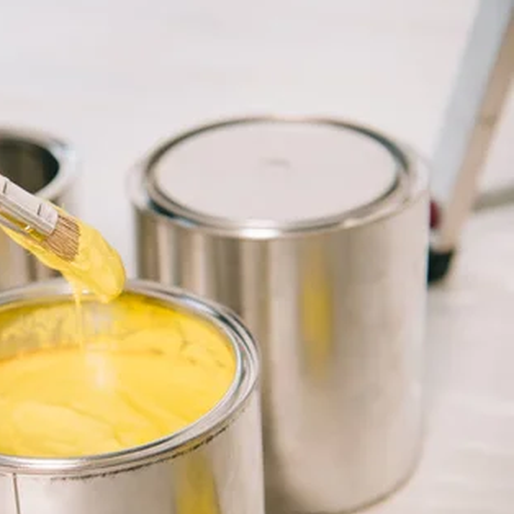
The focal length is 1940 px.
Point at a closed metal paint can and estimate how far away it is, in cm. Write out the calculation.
Position in the image: (305, 288)
Edges: (243, 121), (380, 495)
Apparent size = sqrt((380 - 243)**2 + (495 - 121)**2) = 398 px
True size ~ 17.1 cm
Distance = focal length * true size / apparent size = 1940 * 17.1 / 398 = 83.4 cm
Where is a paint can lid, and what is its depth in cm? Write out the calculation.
Position in the image: (275, 174)
Edges: (144, 180), (406, 171)
Apparent size = sqrt((406 - 144)**2 + (180 - 171)**2) = 262 px
True size ~ 11.6 cm
Distance = focal length * true size / apparent size = 1940 * 11.6 / 262 = 85.9 cm
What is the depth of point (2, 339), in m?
0.800
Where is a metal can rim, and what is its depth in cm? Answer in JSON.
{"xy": [90, 462], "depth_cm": 67.1}
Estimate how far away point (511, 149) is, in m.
1.159
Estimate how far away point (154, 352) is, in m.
0.795
